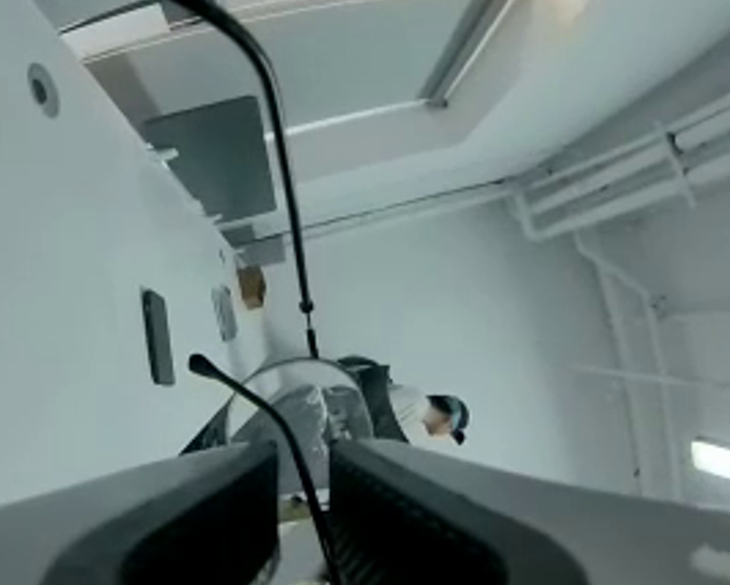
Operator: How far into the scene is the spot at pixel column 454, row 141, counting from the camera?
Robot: 5.0 feet
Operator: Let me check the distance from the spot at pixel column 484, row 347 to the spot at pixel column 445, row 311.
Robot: 1.3 feet
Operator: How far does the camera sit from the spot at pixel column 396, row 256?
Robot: 9.4 feet
